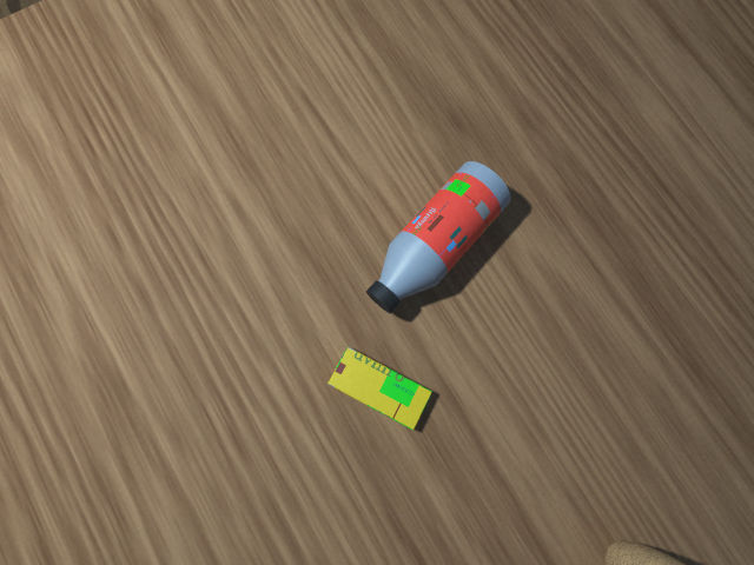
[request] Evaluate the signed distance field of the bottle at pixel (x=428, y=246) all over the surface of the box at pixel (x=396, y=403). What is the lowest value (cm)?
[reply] 4 cm
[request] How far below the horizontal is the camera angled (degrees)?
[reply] 78°
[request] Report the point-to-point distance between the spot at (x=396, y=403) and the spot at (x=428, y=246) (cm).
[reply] 14 cm
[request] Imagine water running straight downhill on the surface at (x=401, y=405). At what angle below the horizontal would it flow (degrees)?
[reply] 0°
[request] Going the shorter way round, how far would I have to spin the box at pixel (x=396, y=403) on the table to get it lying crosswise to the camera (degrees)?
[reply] 28°
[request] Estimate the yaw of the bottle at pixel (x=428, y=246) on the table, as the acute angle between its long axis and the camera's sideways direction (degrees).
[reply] 48°
